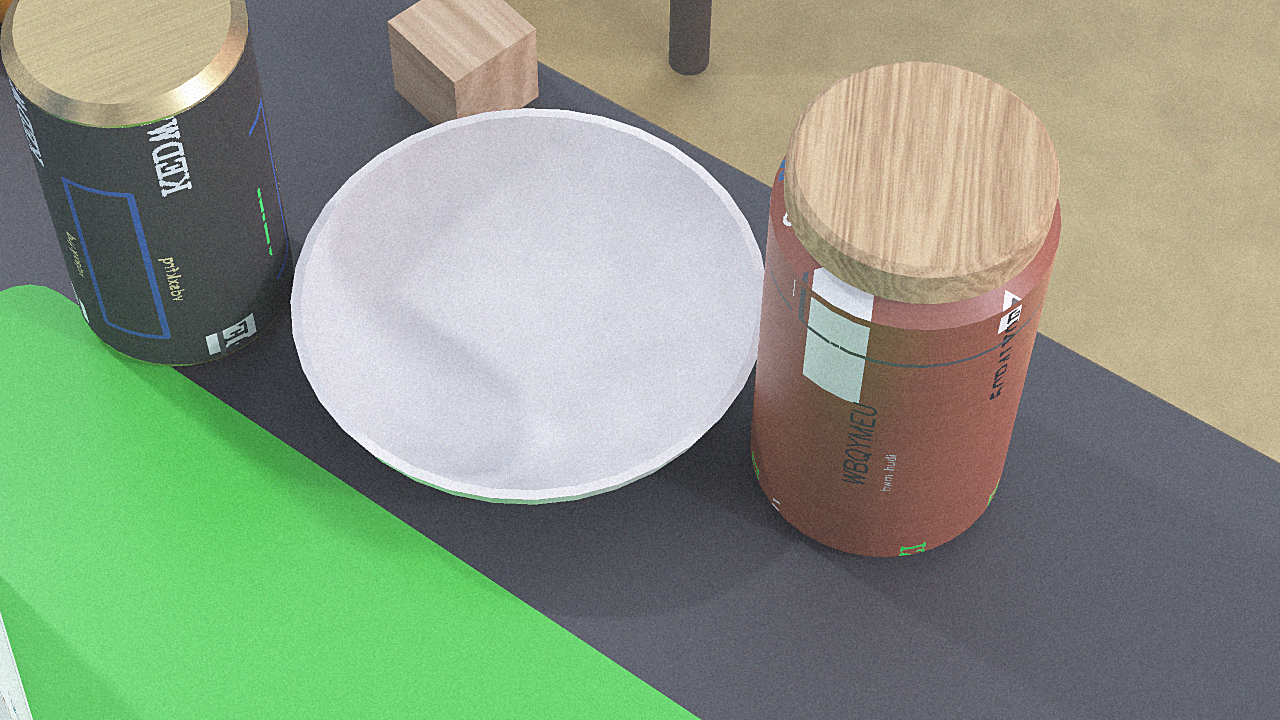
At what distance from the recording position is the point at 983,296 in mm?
622

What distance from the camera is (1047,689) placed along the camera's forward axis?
70.1 cm

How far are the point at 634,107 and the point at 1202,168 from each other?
38.4 cm

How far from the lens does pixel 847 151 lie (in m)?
0.63

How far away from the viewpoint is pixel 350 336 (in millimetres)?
746

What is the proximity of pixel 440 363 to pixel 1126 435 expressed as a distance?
0.20 m

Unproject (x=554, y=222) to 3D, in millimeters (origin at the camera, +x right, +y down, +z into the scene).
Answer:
(-26, -42, 778)

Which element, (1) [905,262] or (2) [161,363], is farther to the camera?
(2) [161,363]

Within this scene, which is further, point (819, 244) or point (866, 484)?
point (866, 484)

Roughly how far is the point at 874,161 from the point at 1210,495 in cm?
17.9

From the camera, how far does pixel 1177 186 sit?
167.9cm

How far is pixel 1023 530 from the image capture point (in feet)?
2.39

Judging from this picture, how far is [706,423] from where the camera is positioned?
2.320ft

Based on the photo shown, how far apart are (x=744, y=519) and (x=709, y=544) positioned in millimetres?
13

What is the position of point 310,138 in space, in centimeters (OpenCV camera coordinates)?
(-10.5, -7.1, 80.6)

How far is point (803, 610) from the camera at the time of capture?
714 mm

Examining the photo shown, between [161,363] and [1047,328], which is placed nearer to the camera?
[161,363]
